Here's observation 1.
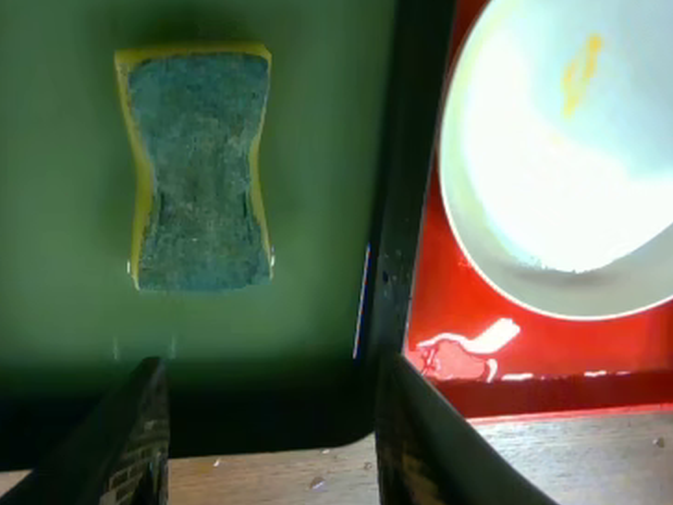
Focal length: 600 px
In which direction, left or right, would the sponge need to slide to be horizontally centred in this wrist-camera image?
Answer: Right.
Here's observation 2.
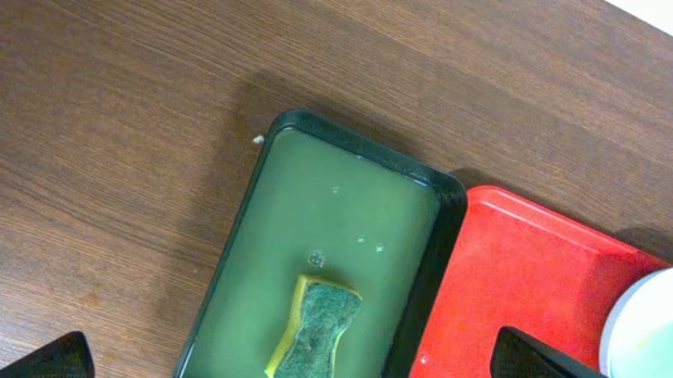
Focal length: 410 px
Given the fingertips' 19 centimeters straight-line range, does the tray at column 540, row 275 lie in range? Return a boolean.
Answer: False
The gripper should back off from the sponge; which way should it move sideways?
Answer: Left.
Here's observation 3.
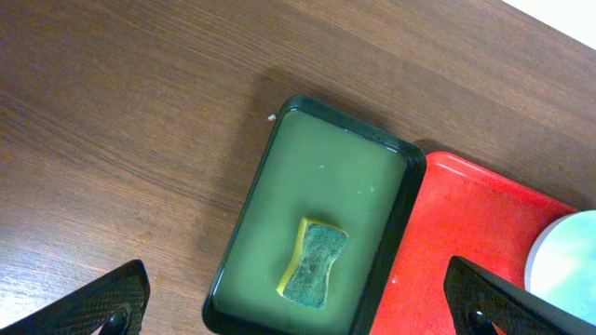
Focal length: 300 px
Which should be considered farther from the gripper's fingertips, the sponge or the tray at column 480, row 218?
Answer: The tray.
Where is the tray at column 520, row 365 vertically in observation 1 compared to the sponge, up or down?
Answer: Down.
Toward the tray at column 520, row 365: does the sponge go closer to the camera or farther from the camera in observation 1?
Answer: Farther.
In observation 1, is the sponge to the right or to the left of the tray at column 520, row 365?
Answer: Left.
